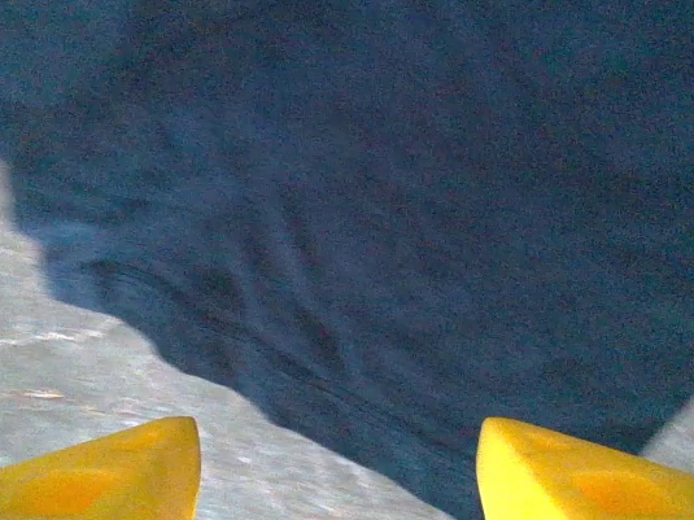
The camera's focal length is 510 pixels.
> How far off is the spot at (x=226, y=403) from whoever took this picture, in inches? Number only.
7.1
> How far off is the spot at (x=256, y=473) from whoever took this picture, in inches? Number only.
7.4
> How far off is the spot at (x=561, y=355) from whoever took this picture, in inches? Number only.
5.7
> How far off is the spot at (x=663, y=298) from whoever took this picture, in inches? Number only.
5.3
> How far off is the spot at (x=109, y=68) from whoever took this picture, in inches? Number only.
5.9
